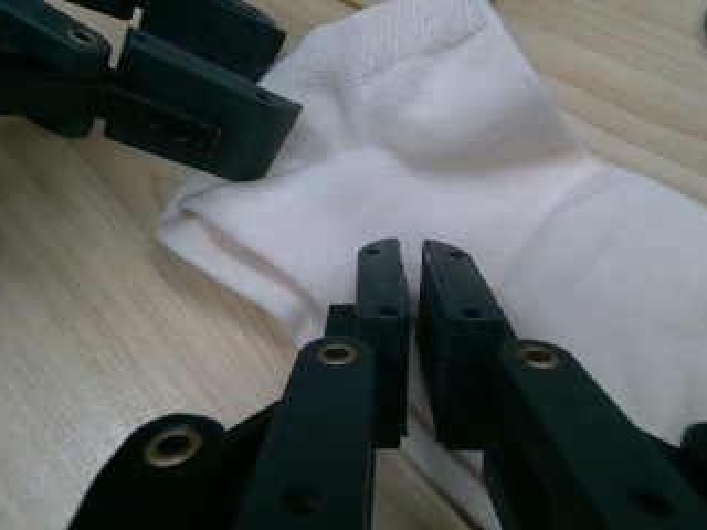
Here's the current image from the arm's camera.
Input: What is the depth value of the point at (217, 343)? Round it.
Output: approximately 12 cm
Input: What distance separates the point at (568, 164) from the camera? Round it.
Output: approximately 11 cm
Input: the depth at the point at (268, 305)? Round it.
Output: approximately 10 cm
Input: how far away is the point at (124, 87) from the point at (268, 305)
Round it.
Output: approximately 6 cm
